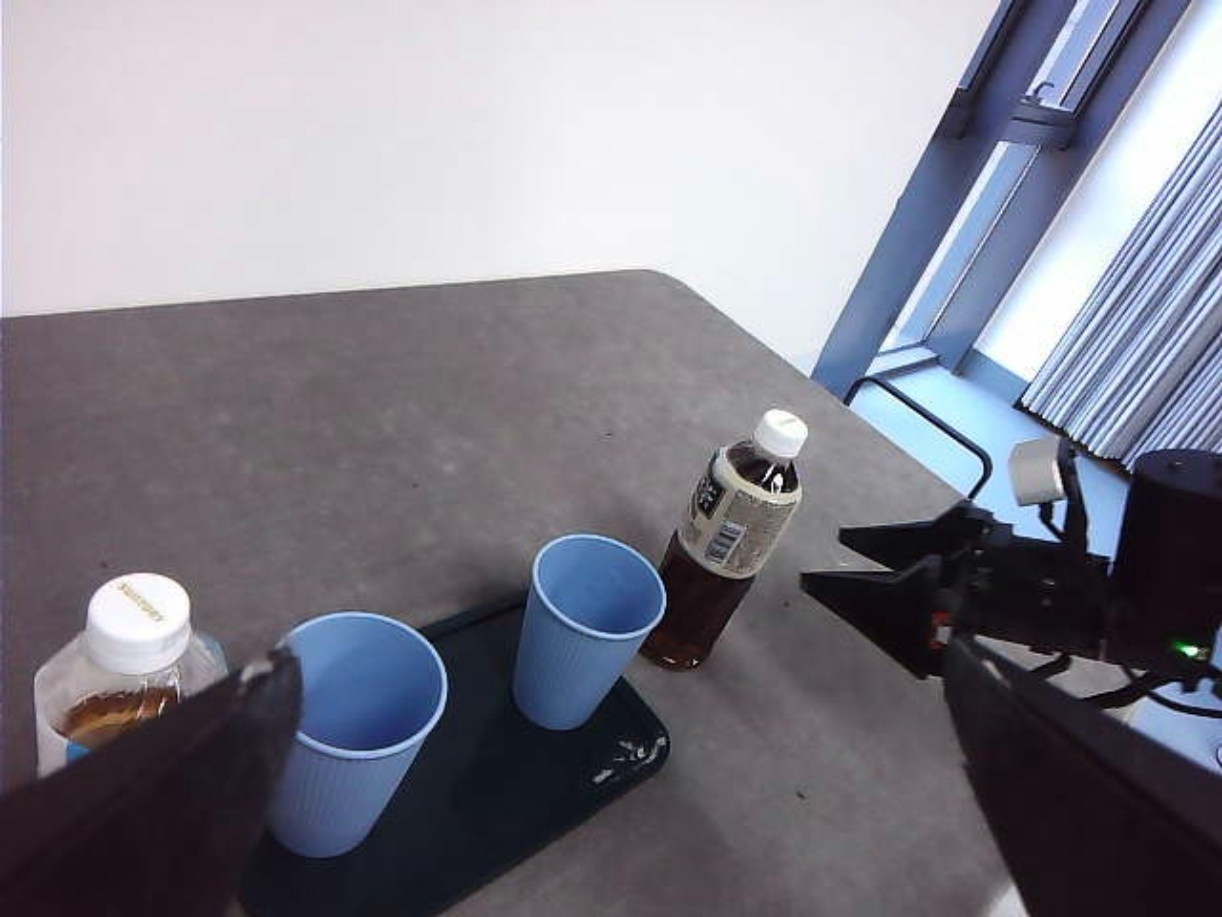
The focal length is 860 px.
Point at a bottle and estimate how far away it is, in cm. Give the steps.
Position in the image: (749, 491)
Edges: (687, 519), (764, 560)
Apparent size = √((764 − 687)² + (560 − 519)²) = 87 px
Actual size ≈ 6.0 cm
Depth = focal length × actual size / apparent size = 860 × 6.0 / 87 = 59.3 cm
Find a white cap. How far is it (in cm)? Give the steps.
Position in the image: (138, 625)
Edges: (137, 574), (137, 673)
Apparent size = 673 − 574 = 99 px
Actual size ≈ 3.3 cm
Depth = focal length × actual size / apparent size = 860 × 3.3 / 99 = 28.7 cm
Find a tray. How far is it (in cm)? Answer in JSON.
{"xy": [499, 784], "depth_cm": 51.9}
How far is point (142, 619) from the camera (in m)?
0.29
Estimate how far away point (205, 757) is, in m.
0.10
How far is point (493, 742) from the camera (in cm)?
54.1
